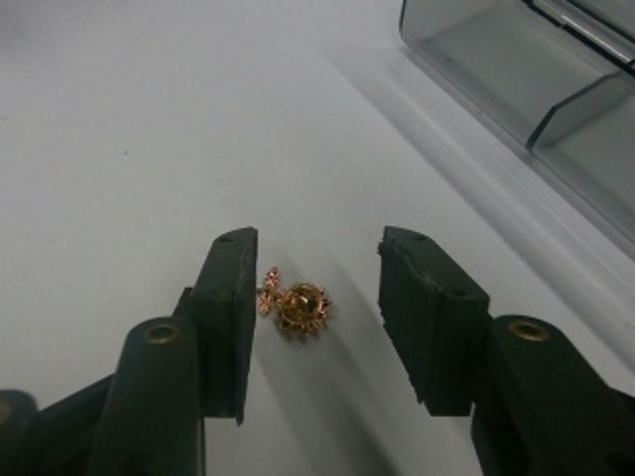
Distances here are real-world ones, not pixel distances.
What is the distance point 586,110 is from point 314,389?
11.5 centimetres

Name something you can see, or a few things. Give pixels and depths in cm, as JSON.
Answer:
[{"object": "small gold trinket", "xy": [298, 306], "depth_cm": 11.7}]

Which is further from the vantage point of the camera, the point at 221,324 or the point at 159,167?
the point at 159,167

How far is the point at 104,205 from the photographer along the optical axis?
0.132m

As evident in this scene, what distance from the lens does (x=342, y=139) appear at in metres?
0.145

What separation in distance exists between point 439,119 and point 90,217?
0.119 metres

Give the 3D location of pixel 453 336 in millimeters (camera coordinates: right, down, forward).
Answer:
(22, 16, 71)

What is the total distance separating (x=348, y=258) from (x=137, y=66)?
0.111 metres

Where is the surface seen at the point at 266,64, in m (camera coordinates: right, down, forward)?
(-0.019, -0.065, 0.161)

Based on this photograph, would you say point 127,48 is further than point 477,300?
Yes

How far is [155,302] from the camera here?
0.118m

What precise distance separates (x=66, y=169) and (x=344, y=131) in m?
0.095

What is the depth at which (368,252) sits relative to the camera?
0.415ft

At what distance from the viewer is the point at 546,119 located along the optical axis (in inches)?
4.76

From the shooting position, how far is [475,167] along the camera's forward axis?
14.1 centimetres

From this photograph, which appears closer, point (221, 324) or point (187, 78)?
point (221, 324)

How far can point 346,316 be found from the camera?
0.118 metres

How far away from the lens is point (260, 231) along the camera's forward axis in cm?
12.9
